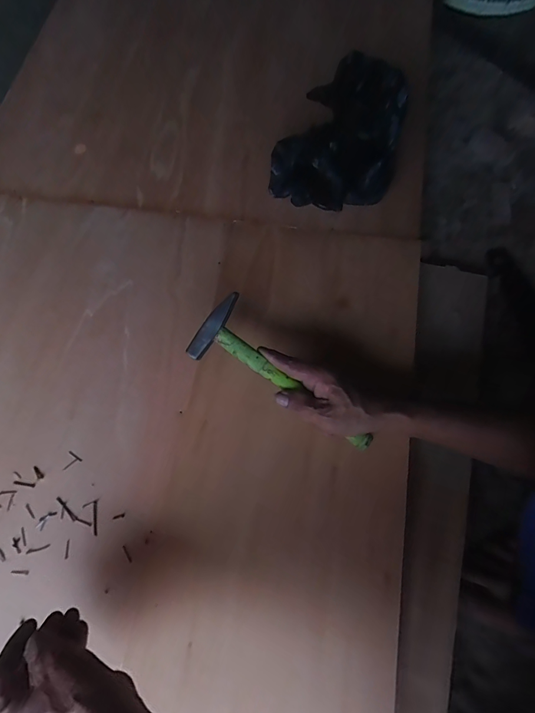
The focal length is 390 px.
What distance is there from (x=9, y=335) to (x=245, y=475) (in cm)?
37.6

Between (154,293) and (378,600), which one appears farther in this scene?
(154,293)

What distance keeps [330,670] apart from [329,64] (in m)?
0.843

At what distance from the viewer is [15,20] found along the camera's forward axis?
2.902 feet

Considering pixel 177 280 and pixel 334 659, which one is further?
pixel 177 280

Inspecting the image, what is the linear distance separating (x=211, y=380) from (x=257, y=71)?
21.88 inches

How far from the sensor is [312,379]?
0.426 metres

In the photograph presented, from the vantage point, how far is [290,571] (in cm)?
43.7

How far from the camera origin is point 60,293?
1.825 feet

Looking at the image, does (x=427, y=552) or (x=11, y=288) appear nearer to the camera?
(x=427, y=552)

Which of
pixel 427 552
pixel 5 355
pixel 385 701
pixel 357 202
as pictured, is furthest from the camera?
pixel 357 202

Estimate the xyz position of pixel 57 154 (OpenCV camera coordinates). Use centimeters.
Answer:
(-34.8, -33.4, 64.4)

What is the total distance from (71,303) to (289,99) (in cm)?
48.6

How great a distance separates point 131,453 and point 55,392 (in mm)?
133

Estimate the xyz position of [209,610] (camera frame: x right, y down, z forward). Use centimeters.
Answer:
(-6.3, 27.7, 42.4)

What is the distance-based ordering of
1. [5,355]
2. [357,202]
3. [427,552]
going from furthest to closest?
[357,202], [5,355], [427,552]

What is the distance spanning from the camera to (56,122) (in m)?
0.677

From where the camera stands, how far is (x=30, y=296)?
1.823ft

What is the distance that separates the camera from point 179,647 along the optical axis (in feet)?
1.345

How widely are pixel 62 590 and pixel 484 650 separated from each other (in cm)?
49.3

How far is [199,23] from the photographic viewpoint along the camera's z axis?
76.2 cm

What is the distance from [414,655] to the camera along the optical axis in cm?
41.4

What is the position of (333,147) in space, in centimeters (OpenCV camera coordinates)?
(7.8, -24.7, 45.9)
